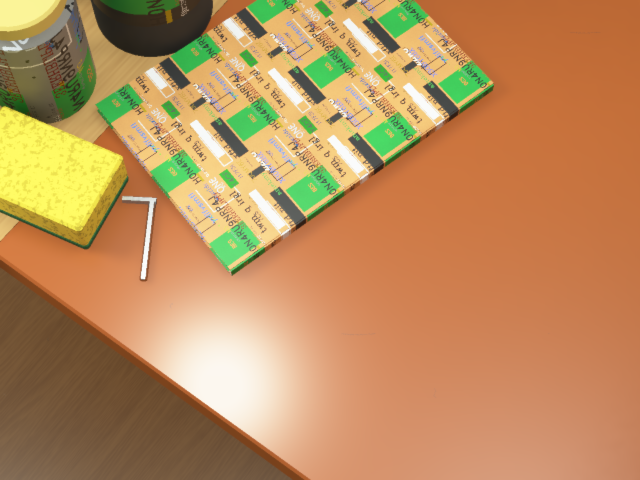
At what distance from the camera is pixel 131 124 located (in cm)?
88.2

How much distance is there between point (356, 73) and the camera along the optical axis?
0.901 meters

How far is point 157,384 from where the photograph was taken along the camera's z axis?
1755 mm

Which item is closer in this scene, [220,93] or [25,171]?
[25,171]

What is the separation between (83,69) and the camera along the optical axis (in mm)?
862

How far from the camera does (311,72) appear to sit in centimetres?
90.1

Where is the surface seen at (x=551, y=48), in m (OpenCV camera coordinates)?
(0.171, -0.141, 0.924)

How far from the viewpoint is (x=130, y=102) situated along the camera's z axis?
0.889 meters

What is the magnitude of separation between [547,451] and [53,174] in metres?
0.372

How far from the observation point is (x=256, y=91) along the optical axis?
2.933 ft

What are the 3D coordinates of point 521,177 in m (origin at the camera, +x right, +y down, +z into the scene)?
(0.142, -0.044, 0.881)

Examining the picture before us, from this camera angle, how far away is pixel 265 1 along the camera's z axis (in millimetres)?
924

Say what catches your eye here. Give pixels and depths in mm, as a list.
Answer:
- sponge (56, 179): 837 mm

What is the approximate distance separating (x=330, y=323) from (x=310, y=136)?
0.448 feet

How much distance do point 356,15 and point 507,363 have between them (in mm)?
281

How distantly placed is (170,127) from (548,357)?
0.305 m
